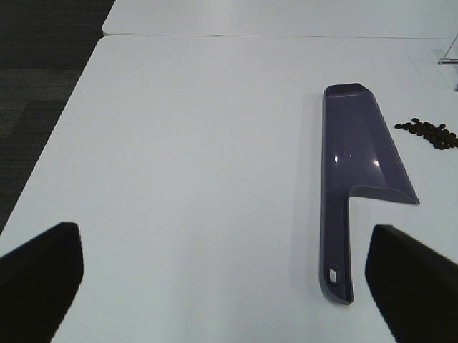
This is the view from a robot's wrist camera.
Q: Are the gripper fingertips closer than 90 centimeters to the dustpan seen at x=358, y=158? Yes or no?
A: Yes
